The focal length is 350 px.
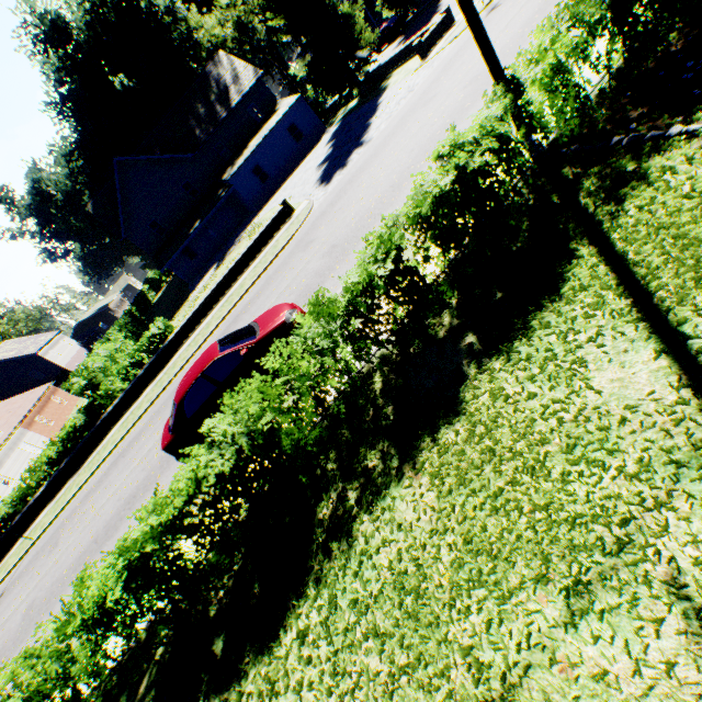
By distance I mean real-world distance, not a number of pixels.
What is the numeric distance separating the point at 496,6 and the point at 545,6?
6.32 meters

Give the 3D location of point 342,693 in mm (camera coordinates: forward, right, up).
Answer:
(3732, -87, -3645)

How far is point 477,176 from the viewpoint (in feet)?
17.6

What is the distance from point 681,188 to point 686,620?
4.83 m

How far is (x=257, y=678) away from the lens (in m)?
4.53

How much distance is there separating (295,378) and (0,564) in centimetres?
2508

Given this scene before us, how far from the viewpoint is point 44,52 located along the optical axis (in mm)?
39250

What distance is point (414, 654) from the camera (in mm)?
3475

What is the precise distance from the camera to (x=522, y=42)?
1143 cm

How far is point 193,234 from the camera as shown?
31.5 metres

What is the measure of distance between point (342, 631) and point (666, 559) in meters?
3.37

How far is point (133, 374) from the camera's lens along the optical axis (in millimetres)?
20766

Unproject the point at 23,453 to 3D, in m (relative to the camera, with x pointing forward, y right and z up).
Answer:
(31.97, -29.82, -9.34)

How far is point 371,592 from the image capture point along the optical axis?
417cm

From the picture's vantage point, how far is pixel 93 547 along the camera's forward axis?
36.8 feet

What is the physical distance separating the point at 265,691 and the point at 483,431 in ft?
13.9

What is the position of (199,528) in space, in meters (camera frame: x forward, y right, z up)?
(5.44, -2.35, -2.74)

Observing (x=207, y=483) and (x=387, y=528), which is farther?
(x=207, y=483)

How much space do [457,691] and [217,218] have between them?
40.1 meters

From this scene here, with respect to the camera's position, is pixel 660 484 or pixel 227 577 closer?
pixel 660 484

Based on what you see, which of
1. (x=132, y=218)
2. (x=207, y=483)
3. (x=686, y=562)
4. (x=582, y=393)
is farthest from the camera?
(x=132, y=218)

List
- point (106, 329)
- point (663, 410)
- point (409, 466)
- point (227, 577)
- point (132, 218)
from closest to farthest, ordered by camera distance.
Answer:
point (663, 410), point (409, 466), point (227, 577), point (132, 218), point (106, 329)

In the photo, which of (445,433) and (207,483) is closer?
(445,433)
